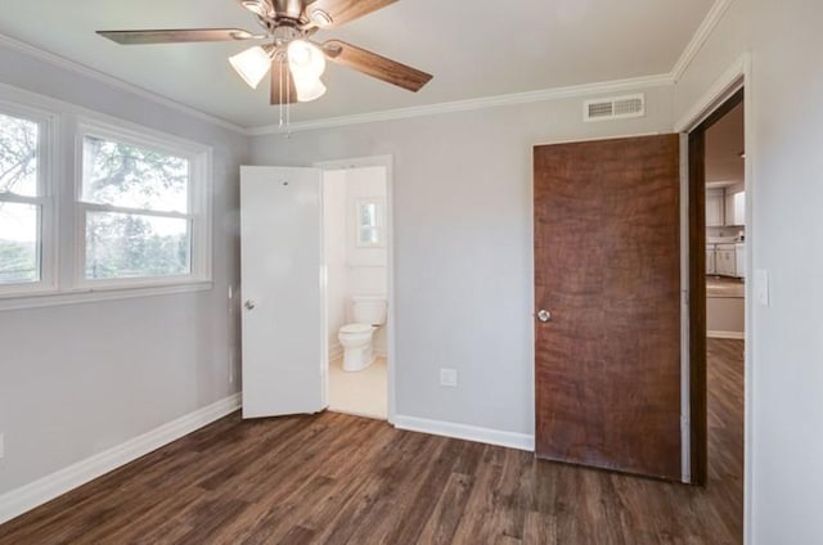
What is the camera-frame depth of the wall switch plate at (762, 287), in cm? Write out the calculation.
Edge pixels: (762, 268), (763, 305)
Real size parallel to the image plane ≈ 12.9 cm
Size in pixels = √((763 − 762)² + (305 − 268)²) = 37 px
Focal length ≈ 410 px
Distance = focal length × real size / size in pixels = 410 × 12.9 / 37 = 142.9 cm
